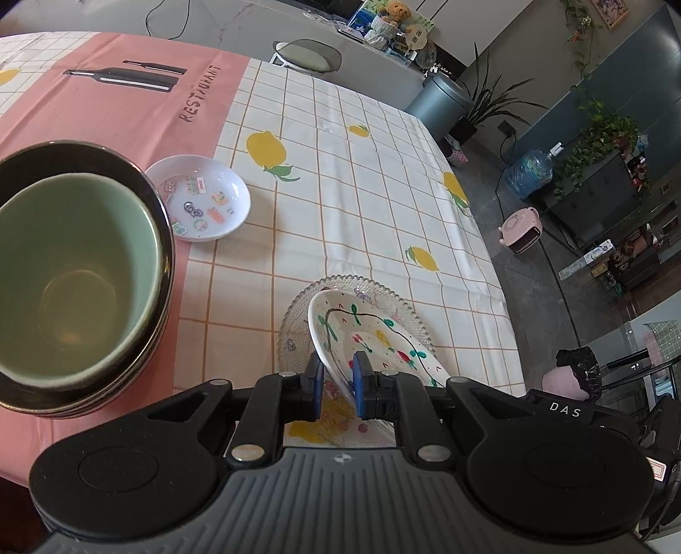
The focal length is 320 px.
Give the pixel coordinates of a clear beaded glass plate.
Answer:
[298,315]

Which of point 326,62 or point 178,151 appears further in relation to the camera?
point 326,62

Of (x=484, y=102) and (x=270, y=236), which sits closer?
(x=270, y=236)

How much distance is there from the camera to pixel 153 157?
0.788 ft

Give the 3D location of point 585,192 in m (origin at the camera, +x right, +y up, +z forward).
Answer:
(1.995, 0.760, 1.965)

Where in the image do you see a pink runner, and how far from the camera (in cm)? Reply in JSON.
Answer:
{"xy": [128, 107], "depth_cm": 24.9}

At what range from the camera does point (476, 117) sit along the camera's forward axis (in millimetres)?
1560

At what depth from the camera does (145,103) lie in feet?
0.859

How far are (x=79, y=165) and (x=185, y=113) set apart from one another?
0.228m

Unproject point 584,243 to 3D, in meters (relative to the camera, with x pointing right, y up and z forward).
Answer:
(2.596, 0.446, 2.658)

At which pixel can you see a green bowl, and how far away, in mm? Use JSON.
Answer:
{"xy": [72, 273], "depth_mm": 130}

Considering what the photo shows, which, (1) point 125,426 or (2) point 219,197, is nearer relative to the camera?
(1) point 125,426

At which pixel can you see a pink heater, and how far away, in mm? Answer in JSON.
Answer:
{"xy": [522, 230], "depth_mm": 1375}

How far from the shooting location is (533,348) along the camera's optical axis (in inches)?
47.10

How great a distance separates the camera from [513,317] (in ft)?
3.967

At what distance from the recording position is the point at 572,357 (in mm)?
1011

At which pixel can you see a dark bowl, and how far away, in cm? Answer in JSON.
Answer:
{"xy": [164, 239], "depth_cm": 12.3}

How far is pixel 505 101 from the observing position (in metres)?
1.482

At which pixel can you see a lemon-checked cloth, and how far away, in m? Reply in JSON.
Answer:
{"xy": [341, 171], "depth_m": 0.366}

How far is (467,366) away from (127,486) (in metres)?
0.331

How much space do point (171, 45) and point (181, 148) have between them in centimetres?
28.2

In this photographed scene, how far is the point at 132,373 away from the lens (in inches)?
3.96

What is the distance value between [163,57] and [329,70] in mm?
935
